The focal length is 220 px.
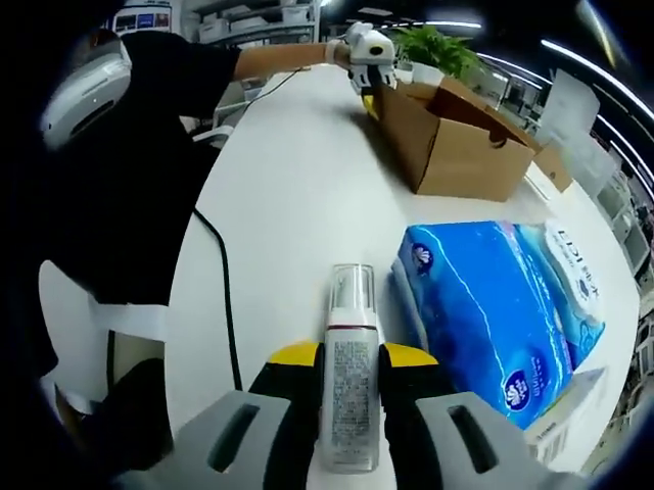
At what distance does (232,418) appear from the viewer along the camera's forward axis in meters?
0.046

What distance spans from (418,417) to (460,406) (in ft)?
0.053

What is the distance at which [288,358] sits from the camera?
9.1 cm

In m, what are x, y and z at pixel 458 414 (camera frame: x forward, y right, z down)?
(0.049, 0.040, 0.057)

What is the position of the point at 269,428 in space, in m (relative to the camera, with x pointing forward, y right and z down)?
(0.044, -0.021, 0.052)

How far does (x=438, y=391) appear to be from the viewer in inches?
2.45

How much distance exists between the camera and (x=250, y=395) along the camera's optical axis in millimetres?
58

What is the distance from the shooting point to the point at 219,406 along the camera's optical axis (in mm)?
49

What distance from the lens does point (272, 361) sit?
0.087m

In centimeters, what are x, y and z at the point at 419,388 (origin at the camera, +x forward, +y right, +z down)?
(6.6, 3.0, 5.3)

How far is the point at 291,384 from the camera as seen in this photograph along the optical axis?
0.072 m

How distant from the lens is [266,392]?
6.5cm

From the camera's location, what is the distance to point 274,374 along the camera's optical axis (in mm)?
79
